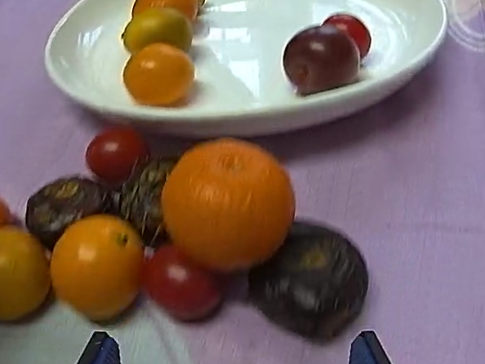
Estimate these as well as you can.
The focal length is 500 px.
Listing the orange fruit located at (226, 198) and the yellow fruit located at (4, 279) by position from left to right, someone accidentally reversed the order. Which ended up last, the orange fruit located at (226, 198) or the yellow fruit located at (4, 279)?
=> the yellow fruit
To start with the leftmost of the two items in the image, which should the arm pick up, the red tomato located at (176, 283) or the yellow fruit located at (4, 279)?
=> the yellow fruit
